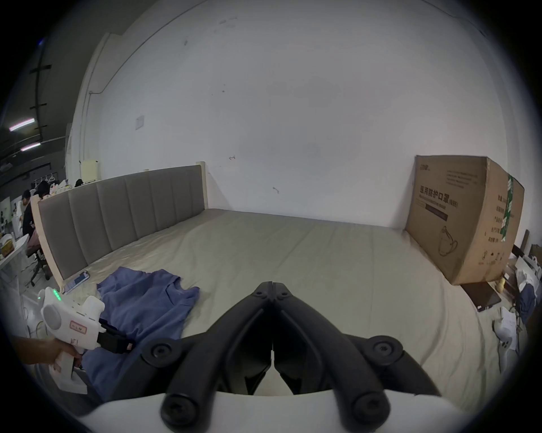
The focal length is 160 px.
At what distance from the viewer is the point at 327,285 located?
0.433 meters

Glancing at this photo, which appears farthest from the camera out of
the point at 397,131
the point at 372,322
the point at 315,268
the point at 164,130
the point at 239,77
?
the point at 164,130

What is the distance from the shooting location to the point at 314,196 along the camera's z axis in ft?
3.273

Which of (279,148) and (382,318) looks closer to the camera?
(382,318)

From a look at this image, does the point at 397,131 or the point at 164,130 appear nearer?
the point at 397,131

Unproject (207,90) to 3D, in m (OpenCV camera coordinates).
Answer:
(-0.505, -1.017, 0.967)

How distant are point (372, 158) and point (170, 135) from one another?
1651 millimetres

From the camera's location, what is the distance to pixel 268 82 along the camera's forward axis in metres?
0.839

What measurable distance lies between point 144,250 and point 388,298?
960 millimetres

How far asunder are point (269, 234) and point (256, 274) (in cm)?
31.5

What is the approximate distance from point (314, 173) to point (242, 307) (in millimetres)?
977

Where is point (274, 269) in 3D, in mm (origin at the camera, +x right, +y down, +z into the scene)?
(13, 176, 519)

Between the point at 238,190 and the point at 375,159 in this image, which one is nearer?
the point at 375,159

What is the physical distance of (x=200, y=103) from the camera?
3.345 feet

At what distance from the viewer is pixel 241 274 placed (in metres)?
0.490

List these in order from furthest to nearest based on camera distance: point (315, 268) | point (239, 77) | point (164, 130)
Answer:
point (164, 130) → point (239, 77) → point (315, 268)

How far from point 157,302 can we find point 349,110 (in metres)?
1.257

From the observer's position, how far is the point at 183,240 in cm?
69.6

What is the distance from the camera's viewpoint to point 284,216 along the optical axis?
1.037 meters

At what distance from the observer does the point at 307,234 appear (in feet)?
2.567

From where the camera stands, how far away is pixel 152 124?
1.222 metres

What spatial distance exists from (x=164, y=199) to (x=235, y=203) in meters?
0.521

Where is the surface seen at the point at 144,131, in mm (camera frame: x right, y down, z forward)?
(-1441, -976, 1282)
